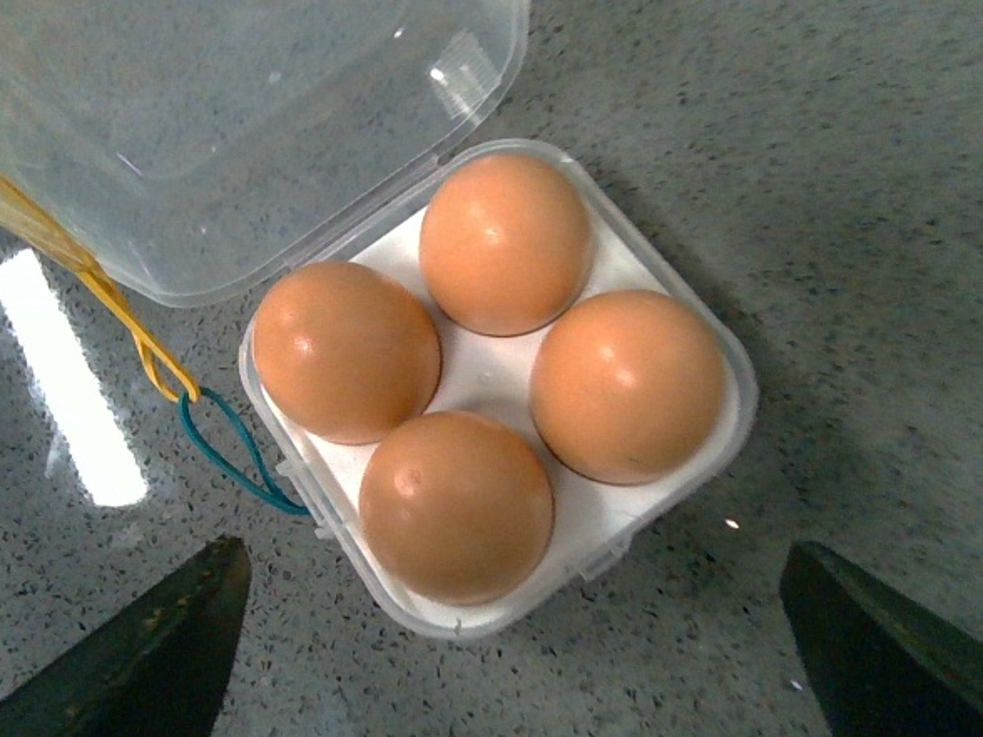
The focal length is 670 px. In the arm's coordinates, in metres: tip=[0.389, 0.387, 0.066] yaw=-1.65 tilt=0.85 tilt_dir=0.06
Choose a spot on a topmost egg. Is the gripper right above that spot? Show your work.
Topmost egg: pixel (505, 243)
Spot straight below the gripper: (514, 576)
Error right in the image ≈ 0.001 m
Error up in the image ≈ 0.069 m
Image right, in the arm's axes = (cos(yaw), sin(yaw)) = (cos(-1.65), sin(-1.65)) = (-0.079, -0.997)
Image up, in the arm's axes = (-sin(yaw), cos(yaw)) = (0.997, -0.079)
Move = error right * image right + error up * image up = 0.001 * (-0.079, -0.997) + 0.069 * (0.997, -0.079) = (0.069, -0.006) m
Target = tip + move = (0.389, 0.387) + (0.069, -0.006) = (0.458, 0.381) m
Distance to move = sqrt(0.069^2 + (-0.006)^2) = 0.069 m
Lined up (within 0.02 m)? 0.069 >= 0.02, so no
